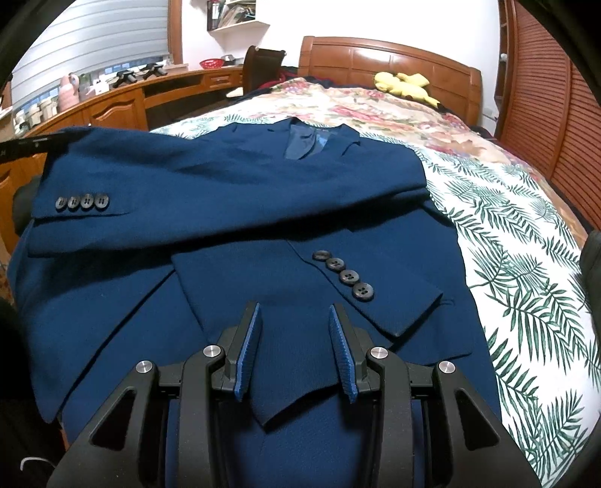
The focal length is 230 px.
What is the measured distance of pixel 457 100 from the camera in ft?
3.692

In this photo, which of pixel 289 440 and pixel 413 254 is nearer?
pixel 289 440

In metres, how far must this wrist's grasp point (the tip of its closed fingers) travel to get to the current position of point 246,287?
0.034

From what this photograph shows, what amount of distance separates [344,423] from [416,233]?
0.575 feet

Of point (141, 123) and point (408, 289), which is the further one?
point (141, 123)

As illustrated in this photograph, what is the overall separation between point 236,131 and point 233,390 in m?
0.524

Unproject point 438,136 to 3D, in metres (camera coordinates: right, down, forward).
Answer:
(0.498, -0.387, 0.614)

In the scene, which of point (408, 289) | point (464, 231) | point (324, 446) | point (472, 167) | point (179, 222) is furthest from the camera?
point (472, 167)

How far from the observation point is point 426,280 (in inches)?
5.72

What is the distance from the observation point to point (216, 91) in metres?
1.422

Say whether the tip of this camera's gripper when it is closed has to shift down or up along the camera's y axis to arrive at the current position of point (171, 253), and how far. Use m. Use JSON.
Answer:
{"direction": "up", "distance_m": 0.033}

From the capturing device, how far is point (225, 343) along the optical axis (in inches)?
3.27

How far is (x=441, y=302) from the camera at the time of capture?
13.0 cm

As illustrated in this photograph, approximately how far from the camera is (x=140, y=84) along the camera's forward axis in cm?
82.2

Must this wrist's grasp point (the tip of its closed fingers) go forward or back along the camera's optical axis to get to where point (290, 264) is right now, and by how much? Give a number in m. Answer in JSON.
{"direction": "forward", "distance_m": 0.031}

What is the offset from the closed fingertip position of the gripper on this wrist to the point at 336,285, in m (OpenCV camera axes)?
(0.026, -0.013, 0.016)

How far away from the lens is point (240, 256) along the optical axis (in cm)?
16.0

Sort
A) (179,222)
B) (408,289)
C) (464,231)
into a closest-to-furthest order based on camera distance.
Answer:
1. (408,289)
2. (179,222)
3. (464,231)

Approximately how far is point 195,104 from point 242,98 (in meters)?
0.521

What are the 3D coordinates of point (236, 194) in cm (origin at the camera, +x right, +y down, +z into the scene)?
(-5.0, -4.7, 19.4)

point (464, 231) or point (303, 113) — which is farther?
point (303, 113)

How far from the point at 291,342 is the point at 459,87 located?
6.628 feet

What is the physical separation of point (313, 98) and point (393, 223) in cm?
122.1

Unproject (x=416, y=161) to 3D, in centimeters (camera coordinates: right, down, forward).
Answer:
(18.6, -13.2, 29.9)

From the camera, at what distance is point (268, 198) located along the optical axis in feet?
0.628

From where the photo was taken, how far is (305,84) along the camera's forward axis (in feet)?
4.310

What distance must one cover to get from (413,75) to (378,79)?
301 mm
